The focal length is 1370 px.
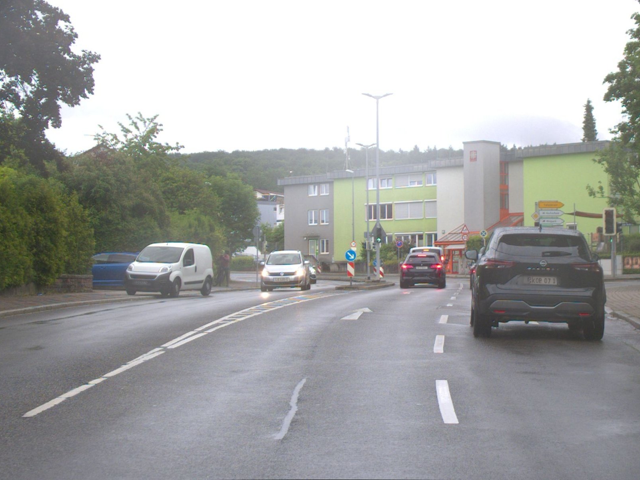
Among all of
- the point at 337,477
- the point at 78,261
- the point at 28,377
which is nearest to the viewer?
the point at 337,477

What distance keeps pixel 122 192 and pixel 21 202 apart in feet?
52.7

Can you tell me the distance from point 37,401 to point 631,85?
40280mm

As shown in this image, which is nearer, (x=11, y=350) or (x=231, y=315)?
(x=11, y=350)

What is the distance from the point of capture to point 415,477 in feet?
27.2

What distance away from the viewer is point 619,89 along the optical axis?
49120 mm

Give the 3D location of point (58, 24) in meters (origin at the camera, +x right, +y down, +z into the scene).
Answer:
(-7.12, -5.83, 37.35)

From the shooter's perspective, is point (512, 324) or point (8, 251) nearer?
point (512, 324)

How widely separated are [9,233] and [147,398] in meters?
23.5

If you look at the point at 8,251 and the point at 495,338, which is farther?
the point at 8,251

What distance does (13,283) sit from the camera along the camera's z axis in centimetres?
3498

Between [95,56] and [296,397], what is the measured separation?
25.7 metres

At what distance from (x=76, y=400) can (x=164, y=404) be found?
0.85m

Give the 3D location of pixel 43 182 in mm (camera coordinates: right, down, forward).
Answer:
(-8703, -1813, 43172)

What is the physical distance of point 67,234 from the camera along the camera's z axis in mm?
39391

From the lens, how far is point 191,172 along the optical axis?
247 feet

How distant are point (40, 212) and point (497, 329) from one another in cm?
2081

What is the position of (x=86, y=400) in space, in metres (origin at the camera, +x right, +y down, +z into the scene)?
(-2.00, 1.36, 11.74)

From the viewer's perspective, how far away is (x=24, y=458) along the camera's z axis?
29.2 feet

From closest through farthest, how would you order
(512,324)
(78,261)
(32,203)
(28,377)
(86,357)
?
1. (28,377)
2. (86,357)
3. (512,324)
4. (32,203)
5. (78,261)

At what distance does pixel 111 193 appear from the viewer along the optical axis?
2038 inches

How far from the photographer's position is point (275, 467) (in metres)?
8.60

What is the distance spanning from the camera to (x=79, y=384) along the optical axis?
13.2 metres
